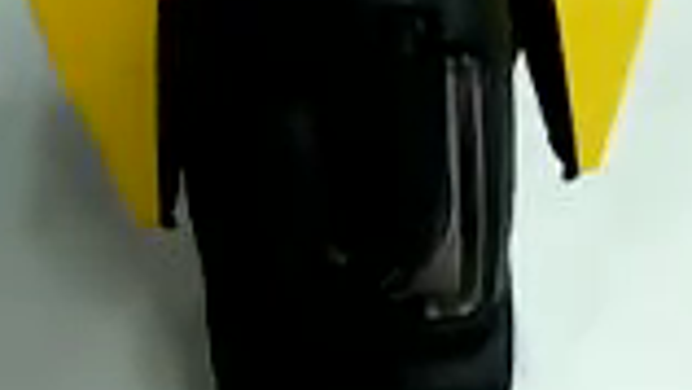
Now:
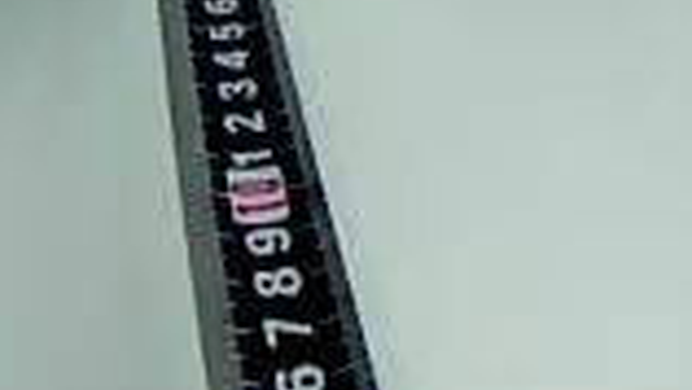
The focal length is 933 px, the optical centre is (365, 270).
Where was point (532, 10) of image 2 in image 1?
out of view
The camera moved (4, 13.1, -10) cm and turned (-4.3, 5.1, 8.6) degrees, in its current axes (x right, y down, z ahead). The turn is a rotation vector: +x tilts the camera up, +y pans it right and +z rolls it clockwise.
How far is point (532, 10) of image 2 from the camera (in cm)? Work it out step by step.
Match in image 1: out of view, so can't triangulate
Estimated depth ≈ 21.4 cm
